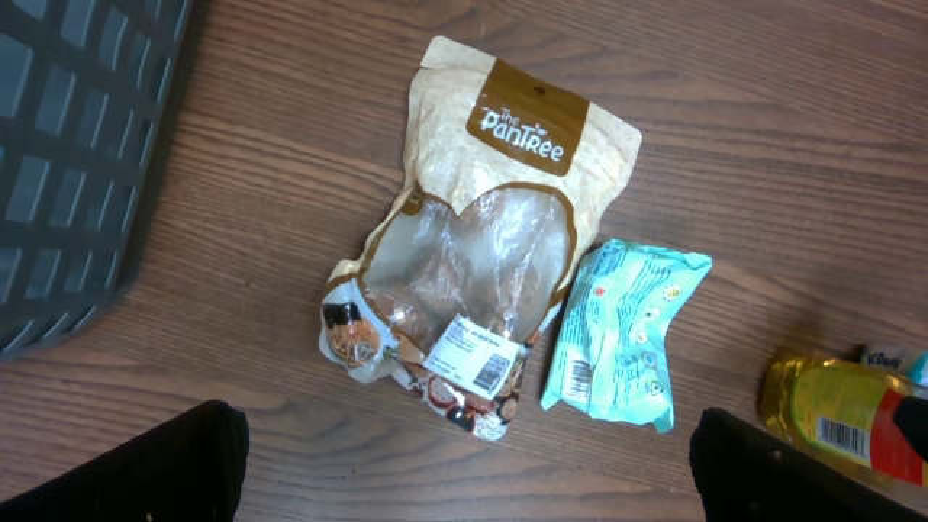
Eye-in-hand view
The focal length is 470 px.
### Can I get the width of the tan Pantree pouch at pixel (440, 305)?
12.0 cm

### Looking at this picture, how long is the tan Pantree pouch at pixel (440, 305)?
21.2 cm

### Give the depth of the tan Pantree pouch at pixel (440, 305) relative to the camera.
27.7 cm

### Estimate the camera's range to the teal packet at pixel (640, 280).
28.7 cm

